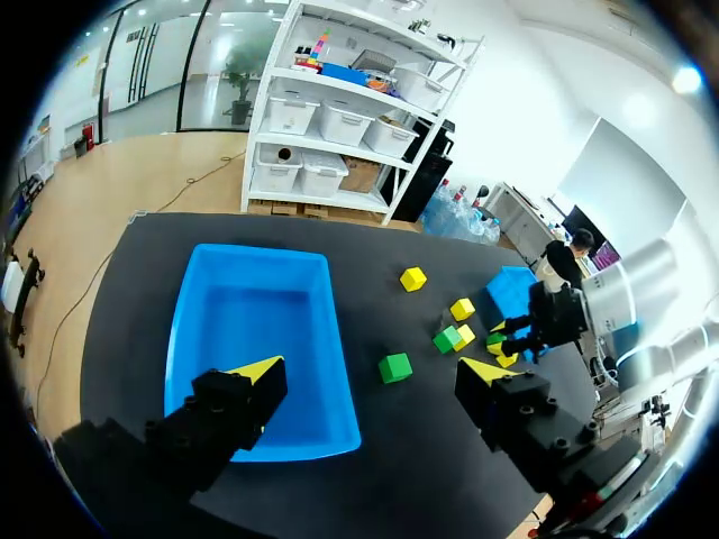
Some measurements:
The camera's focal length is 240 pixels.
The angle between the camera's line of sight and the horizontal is 42°.
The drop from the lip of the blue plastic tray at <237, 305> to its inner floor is 3 inches.
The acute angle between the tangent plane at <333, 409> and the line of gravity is 3°.
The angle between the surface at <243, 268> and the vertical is 1°.
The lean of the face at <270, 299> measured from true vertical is 88°.
